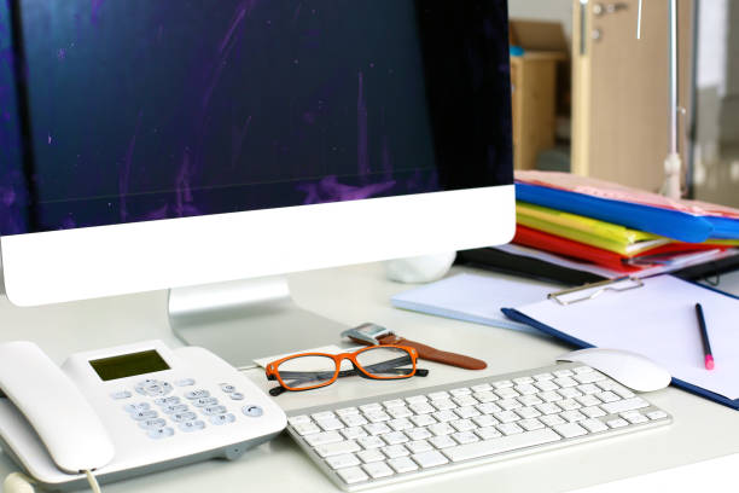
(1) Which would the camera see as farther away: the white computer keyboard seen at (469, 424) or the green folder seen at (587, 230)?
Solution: The green folder.
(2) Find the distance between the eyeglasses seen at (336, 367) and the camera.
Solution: Roughly 114cm.
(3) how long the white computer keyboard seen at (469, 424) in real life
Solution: Roughly 27cm.
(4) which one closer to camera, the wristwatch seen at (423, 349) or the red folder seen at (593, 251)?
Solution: The wristwatch.
